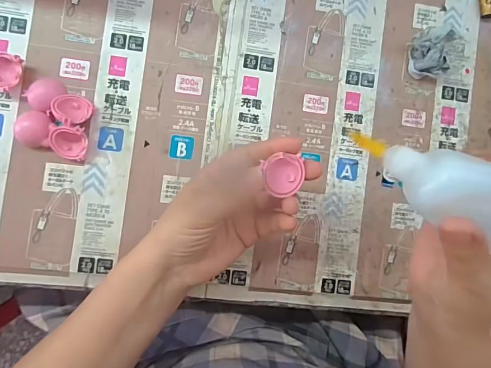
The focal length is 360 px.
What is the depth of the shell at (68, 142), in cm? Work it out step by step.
Edge pixels: (48, 144), (88, 144)
Real size ~ 3.3 cm
Apparent size = 88 - 48 = 40 px
Distance from the camera = focal length * real size / apparent size = 360 * 3.3 / 40 = 29.7 cm
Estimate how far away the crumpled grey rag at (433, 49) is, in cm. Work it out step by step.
Edge pixels: (432, 27), (432, 78)
Real size ~ 4.8 cm
Apparent size = 78 - 27 = 51 px
Distance from the camera = focal length * real size / apparent size = 360 * 4.8 / 51 = 33.9 cm
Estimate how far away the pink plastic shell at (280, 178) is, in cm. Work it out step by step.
Edge pixels: (282, 152), (282, 199)
Real size ~ 3.1 cm
Apparent size = 199 - 152 = 47 px
Distance from the camera = focal length * real size / apparent size = 360 * 3.1 / 47 = 23.7 cm
